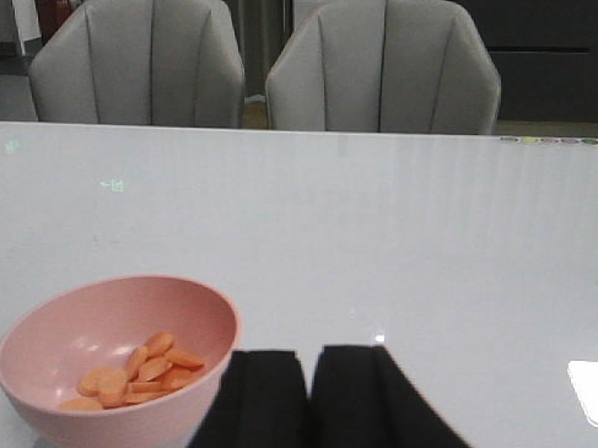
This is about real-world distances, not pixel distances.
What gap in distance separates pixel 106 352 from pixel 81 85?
3.043 ft

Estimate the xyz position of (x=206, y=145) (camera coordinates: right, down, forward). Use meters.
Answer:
(-0.129, -0.110, 0.847)

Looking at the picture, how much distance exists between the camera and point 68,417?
0.289m

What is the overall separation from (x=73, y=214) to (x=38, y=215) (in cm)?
3.6

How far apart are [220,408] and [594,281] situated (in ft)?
1.568

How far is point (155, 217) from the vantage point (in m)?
0.630

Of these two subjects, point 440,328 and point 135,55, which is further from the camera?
point 135,55

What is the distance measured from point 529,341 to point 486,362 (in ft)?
0.143

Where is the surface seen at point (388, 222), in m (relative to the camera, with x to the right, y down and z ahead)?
(0.091, -0.001, 0.608)

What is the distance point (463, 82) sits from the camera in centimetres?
109.5

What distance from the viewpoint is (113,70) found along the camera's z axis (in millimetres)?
1215

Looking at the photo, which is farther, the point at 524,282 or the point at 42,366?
the point at 524,282

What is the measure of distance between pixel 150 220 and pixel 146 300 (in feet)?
0.772

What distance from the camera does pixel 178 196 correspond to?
0.681 meters

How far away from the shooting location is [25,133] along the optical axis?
36.34 inches

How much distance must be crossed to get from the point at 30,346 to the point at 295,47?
89.4cm

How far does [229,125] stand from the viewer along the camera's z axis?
1170 mm

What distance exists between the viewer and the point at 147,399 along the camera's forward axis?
356 mm

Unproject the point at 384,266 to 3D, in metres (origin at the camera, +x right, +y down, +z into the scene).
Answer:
(0.075, 0.038, 0.525)

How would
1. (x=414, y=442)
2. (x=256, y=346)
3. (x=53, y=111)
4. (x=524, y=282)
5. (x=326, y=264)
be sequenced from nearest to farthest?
(x=414, y=442) < (x=256, y=346) < (x=524, y=282) < (x=326, y=264) < (x=53, y=111)

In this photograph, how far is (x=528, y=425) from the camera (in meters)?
0.354

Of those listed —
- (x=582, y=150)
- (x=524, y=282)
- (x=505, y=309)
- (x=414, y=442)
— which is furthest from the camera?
(x=582, y=150)

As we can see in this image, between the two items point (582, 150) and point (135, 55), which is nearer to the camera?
point (582, 150)
